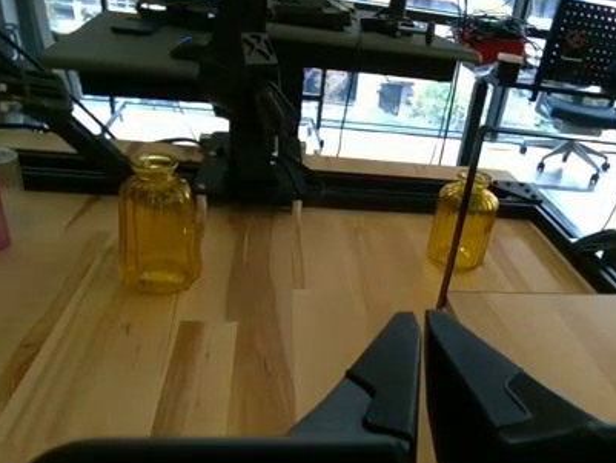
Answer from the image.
**distance from camera to the spot at pixel (298, 82)? (Unit: cm) Round it. Format: JSON**
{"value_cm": 97}

**distance from camera to the spot at pixel (346, 88)? (Unit: cm) Round it. Format: JSON**
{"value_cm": 342}

**distance from camera to the spot at pixel (370, 354)? (Unit: cm) Round it. Format: JSON**
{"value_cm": 8}

